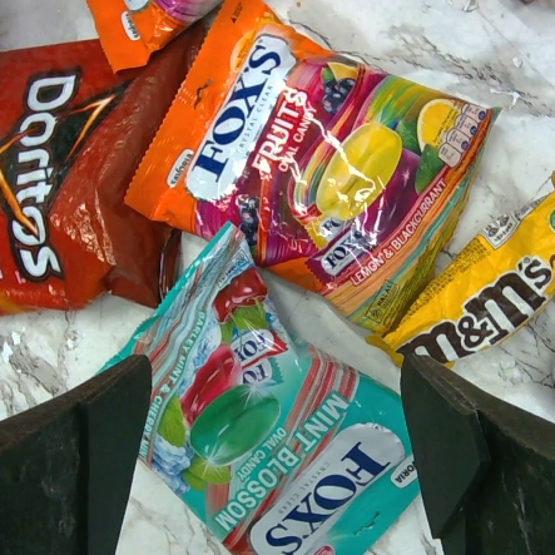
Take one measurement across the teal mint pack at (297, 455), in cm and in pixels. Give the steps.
Physical size ≈ 16.7 cm
Edges: (156, 310), (377, 538)
Apparent size = sqrt((377 - 156)^2 + (538 - 310)^2) = 318 px
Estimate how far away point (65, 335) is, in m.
0.30
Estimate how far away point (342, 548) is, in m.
0.25
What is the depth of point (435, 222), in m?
0.24
